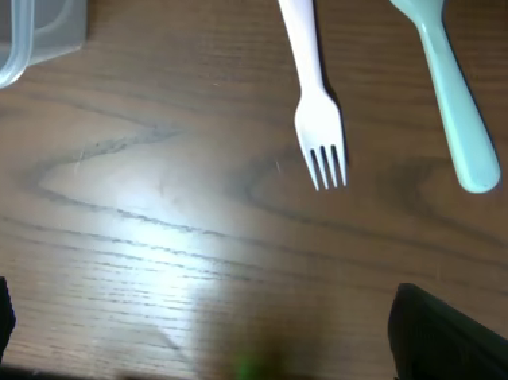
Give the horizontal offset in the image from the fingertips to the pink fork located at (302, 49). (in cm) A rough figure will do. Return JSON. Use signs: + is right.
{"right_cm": 6}
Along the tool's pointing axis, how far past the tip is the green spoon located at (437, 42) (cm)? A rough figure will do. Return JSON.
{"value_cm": 17}
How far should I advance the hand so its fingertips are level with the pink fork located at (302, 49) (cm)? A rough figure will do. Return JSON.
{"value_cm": 17}
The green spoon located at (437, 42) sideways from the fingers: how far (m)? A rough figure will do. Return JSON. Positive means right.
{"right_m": 0.13}
